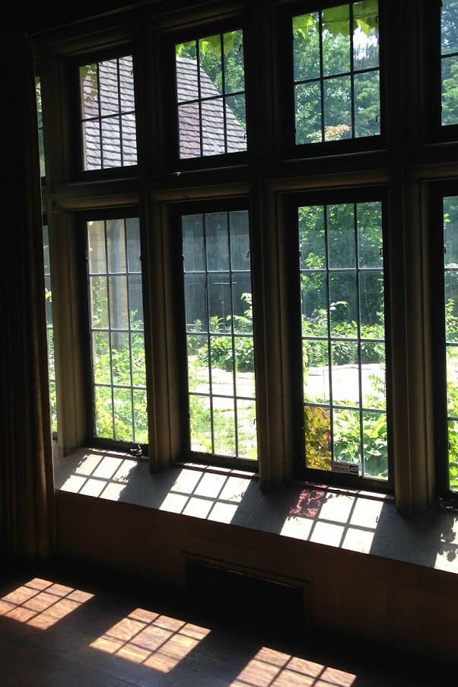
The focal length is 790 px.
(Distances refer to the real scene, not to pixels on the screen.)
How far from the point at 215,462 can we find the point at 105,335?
3.83 ft

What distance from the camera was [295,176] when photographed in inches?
165

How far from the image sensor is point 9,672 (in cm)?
388

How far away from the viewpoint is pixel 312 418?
4434 millimetres

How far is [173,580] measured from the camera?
4.67 meters

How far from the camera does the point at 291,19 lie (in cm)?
424

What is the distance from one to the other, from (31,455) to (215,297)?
1586 mm

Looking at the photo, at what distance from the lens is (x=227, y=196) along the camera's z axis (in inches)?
179

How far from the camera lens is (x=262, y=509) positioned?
14.3 feet

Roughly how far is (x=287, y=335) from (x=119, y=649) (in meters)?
1.87

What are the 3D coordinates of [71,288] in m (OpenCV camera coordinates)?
(-1.06, -0.37, 5.32)

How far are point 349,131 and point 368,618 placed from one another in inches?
97.6

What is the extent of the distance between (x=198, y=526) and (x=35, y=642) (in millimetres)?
1053

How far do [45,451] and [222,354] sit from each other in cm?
136

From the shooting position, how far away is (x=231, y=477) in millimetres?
4676

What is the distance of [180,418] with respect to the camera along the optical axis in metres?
4.98

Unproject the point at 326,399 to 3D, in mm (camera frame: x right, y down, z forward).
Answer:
(541, 311, 4371)

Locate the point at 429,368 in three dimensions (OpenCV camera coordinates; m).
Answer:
(1.00, 0.13, 3.94)

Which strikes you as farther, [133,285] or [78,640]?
[133,285]

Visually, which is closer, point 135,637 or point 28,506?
point 135,637
